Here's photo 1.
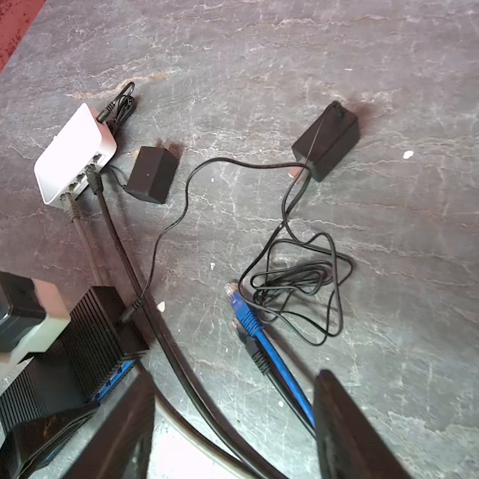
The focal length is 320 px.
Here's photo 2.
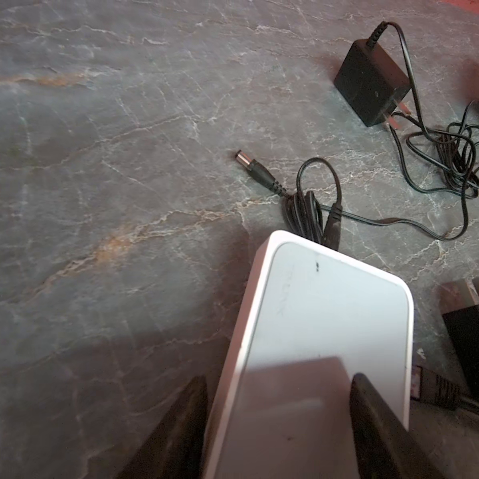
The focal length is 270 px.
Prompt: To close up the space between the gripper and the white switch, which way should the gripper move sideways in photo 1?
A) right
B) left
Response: B) left

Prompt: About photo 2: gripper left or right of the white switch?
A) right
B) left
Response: B) left

